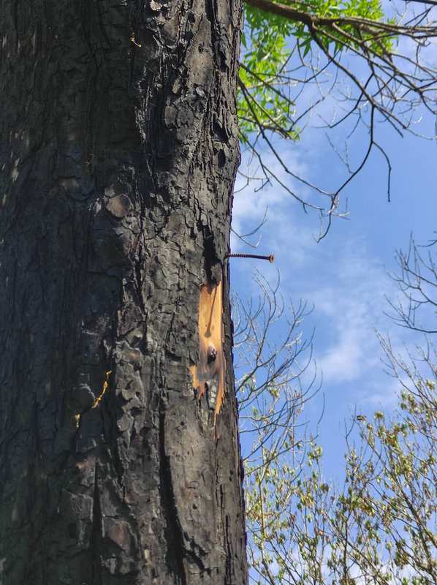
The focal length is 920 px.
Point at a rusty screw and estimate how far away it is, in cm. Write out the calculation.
Position in the image: (253, 256)
Edge pixels: (226, 255), (274, 258)
Span in pixels = √((274 - 226)² + (258 - 255)²) = 48 px
Real span ≈ 6.5 cm
Distance = focal length · real span / span in pixels = 920 · 6.5 / 48 = 124.6 cm
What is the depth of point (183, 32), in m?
1.100
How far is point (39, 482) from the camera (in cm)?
93.7
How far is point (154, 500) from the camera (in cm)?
93.4
